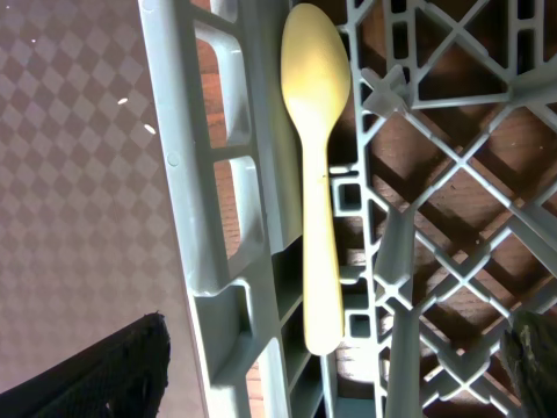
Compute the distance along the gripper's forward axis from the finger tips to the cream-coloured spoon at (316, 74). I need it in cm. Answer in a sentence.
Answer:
The forward offset of the cream-coloured spoon at (316, 74) from the gripper's fingertips along the gripper's pointing direction is 8.7cm.
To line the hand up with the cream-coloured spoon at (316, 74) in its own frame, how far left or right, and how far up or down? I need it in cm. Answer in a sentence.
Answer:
To line the gripper up with the cream-coloured spoon at (316, 74) in its own frame, it should move 0.7cm to the left and 5.7cm up.
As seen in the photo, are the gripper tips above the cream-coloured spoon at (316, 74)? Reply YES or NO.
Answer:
NO.
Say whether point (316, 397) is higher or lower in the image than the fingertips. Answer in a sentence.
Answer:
In the image, point (316, 397) appears lower than the fingertips.
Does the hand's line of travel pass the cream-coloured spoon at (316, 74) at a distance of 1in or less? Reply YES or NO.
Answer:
NO
